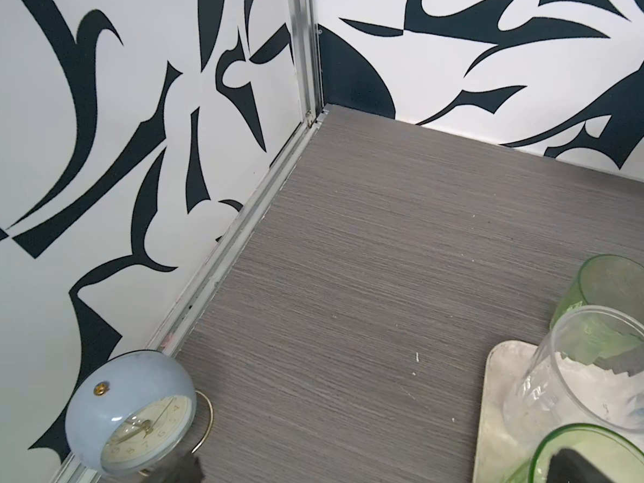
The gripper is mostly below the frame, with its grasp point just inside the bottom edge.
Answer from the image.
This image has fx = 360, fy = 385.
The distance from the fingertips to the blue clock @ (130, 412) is 250 millimetres.
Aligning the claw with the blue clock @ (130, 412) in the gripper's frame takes 174 millimetres left and 122 millimetres down.
